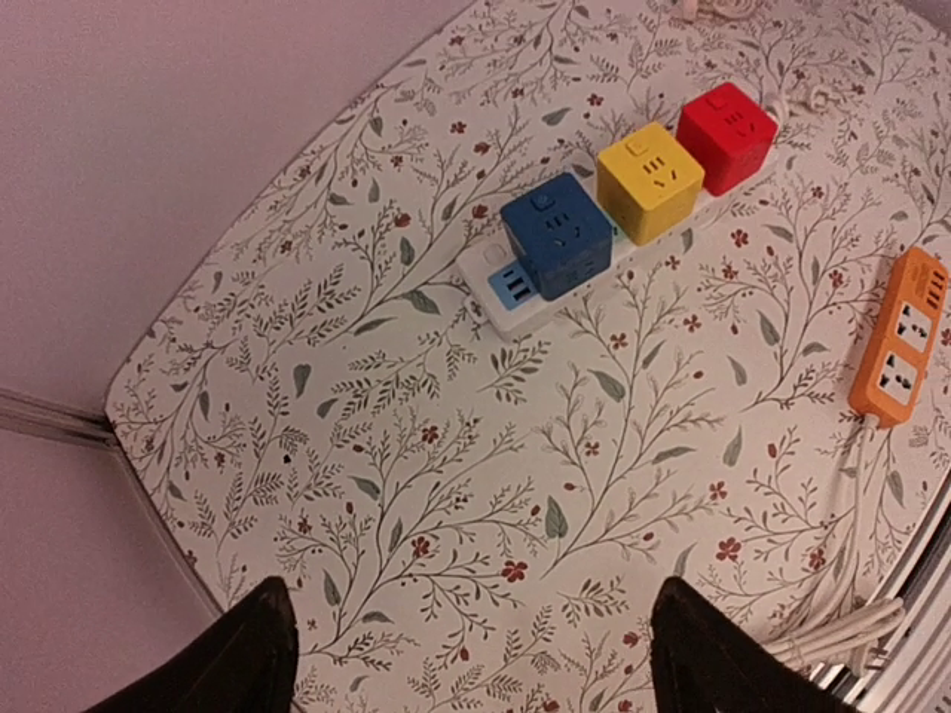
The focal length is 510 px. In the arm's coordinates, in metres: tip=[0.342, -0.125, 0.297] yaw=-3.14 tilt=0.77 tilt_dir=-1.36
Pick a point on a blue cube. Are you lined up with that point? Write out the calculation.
Blue cube: at (559, 233)
Going straight down, the gripper lands at: (547, 534)
Error right in the image ≈ 0.020 m
Error up in the image ≈ 0.195 m
Image right, in the arm's axes = (cos(yaw), sin(yaw)) = (cos(-3.14), sin(-3.14)) = (-1.000, -0.002)
Image up, in the arm's axes = (-sin(yaw), cos(yaw)) = (0.002, -1.000)
Move = error right · image right + error up · image up = 0.020 · (-1.000, -0.002) + 0.195 · (0.002, -1.000) = (-0.020, -0.195) m
Target = tip + move = (0.342, -0.125) + (-0.020, -0.195) = (0.322, -0.320) m
Distance to move = √((-0.020)² + (-0.195)²) = 0.196 m
Lined up (within 0.02 m)? 0.196 ≥ 0.02, so no
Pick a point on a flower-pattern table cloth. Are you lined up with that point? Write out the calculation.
Flower-pattern table cloth: at (473, 505)
Going straight down, the gripper lands at: (547, 534)
Error right in the image ≈ -0.057 m
Error up in the image ≈ 0.023 m
Image right, in the arm's axes = (cos(yaw), sin(yaw)) = (cos(-3.14), sin(-3.14)) = (-1.000, -0.002)
Image up, in the arm's axes = (-sin(yaw), cos(yaw)) = (0.002, -1.000)
Move = error right · image right + error up · image up = -0.057 · (-1.000, -0.002) + 0.023 · (0.002, -1.000) = (0.057, -0.023) m
Target = tip + move = (0.342, -0.125) + (0.057, -0.023) = (0.399, -0.148) m
Distance to move = √(0.057² + (-0.023)²) = 0.061 m
Lined up (within 0.02 m)? 0.061 ≥ 0.02, so no
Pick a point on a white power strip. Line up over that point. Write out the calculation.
White power strip: at (486, 259)
Going straight down, the gripper lands at: (547, 534)
Error right in the image ≈ -0.039 m
Error up in the image ≈ 0.212 m
Image right, in the arm's axes = (cos(yaw), sin(yaw)) = (cos(-3.14), sin(-3.14)) = (-1.000, -0.002)
Image up, in the arm's axes = (-sin(yaw), cos(yaw)) = (0.002, -1.000)
Move = error right · image right + error up · image up = -0.039 · (-1.000, -0.002) + 0.212 · (0.002, -1.000) = (0.039, -0.212) m
Target = tip + move = (0.342, -0.125) + (0.039, -0.212) = (0.381, -0.337) m
Distance to move = √(0.039² + (-0.212)²) = 0.216 m
Lined up before moving (within 0.02 m)? 0.216 ≥ 0.02, so no
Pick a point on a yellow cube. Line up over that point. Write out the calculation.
Yellow cube: at (648, 177)
Going straight down, the gripper lands at: (547, 534)
Error right in the image ≈ 0.086 m
Error up in the image ≈ 0.236 m
Image right, in the arm's axes = (cos(yaw), sin(yaw)) = (cos(-3.14), sin(-3.14)) = (-1.000, -0.002)
Image up, in the arm's axes = (-sin(yaw), cos(yaw)) = (0.002, -1.000)
Move = error right · image right + error up · image up = 0.086 · (-1.000, -0.002) + 0.236 · (0.002, -1.000) = (-0.086, -0.236) m
Target = tip + move = (0.342, -0.125) + (-0.086, -0.236) = (0.256, -0.361) m
Distance to move = √((-0.086)² + (-0.236)²) = 0.251 m
Lined up before moving (within 0.02 m)? 0.251 ≥ 0.02, so no
